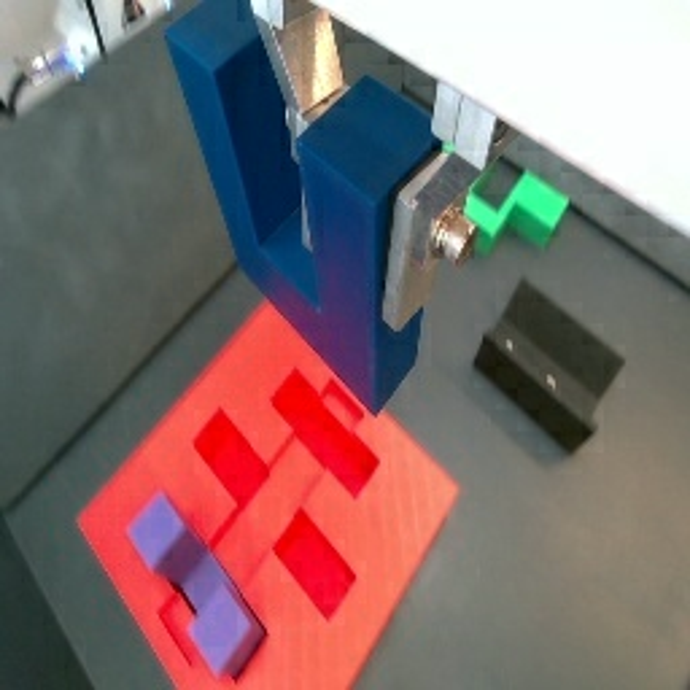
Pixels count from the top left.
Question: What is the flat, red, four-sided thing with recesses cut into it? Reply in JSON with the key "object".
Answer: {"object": "board"}

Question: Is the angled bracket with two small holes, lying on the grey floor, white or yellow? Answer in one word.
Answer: Black

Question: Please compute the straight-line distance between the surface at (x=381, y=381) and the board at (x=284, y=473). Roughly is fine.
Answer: I'd say 22 centimeters.

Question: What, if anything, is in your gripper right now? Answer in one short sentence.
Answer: I'm holding a blue U-shaped block.

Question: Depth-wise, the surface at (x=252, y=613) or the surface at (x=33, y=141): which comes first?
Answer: Looks like the surface at (x=252, y=613).

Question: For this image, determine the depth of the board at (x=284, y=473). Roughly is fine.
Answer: That's 38 centimeters.

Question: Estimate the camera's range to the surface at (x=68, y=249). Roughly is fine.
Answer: Looks like 41 centimeters.

